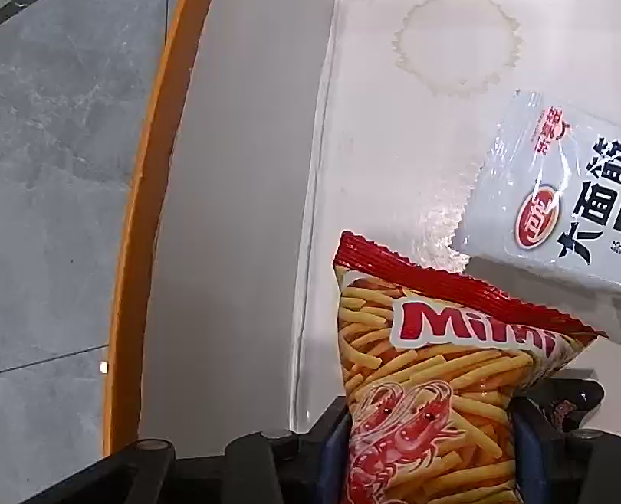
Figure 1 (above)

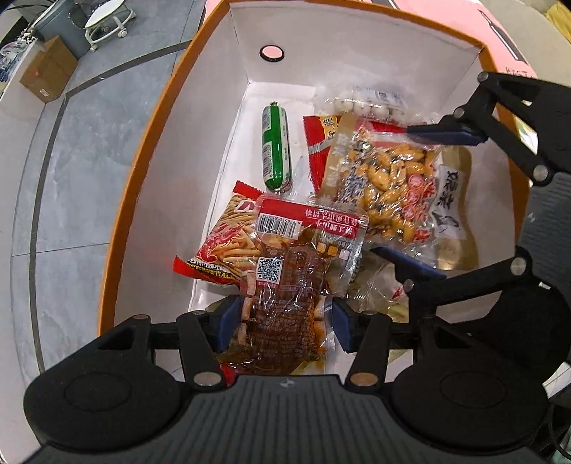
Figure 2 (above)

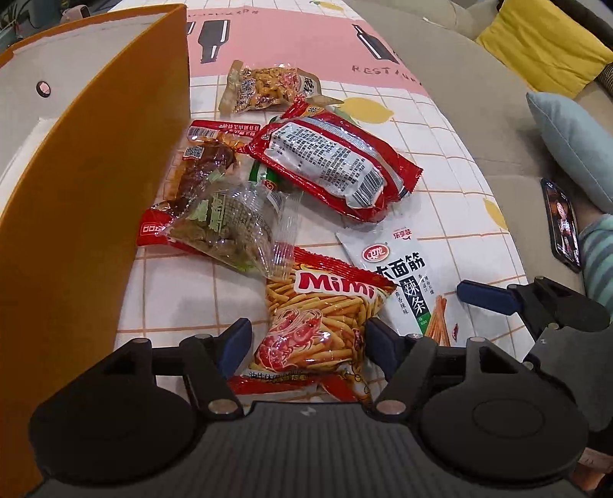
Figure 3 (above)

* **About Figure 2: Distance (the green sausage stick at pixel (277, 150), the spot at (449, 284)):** 161 millimeters.
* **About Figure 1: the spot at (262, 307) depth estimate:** 197 millimeters.
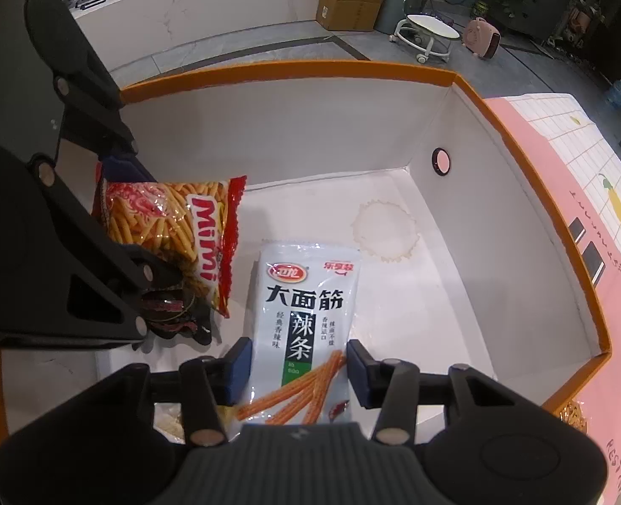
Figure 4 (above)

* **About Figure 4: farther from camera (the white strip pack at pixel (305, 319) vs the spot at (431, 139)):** The spot at (431, 139).
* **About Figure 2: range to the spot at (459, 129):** 103 millimeters.
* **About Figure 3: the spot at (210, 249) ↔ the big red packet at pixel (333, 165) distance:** 92 millimeters.
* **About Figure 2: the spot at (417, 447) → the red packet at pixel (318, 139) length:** 217 millimeters.
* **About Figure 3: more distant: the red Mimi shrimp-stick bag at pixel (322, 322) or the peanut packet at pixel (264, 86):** The peanut packet.
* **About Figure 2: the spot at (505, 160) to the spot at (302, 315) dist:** 158 millimeters.
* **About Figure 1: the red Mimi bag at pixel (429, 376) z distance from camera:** 128 millimeters.
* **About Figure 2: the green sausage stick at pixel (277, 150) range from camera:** 205 millimeters.
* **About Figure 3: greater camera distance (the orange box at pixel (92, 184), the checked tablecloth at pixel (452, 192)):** The checked tablecloth.
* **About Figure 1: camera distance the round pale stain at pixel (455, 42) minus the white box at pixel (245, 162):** 55 millimeters.
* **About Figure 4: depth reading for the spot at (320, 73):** 164 millimeters.
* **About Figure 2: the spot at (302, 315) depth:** 137 millimeters.
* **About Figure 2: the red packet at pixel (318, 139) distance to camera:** 213 millimeters.
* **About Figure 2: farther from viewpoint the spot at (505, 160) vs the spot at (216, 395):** The spot at (505, 160).
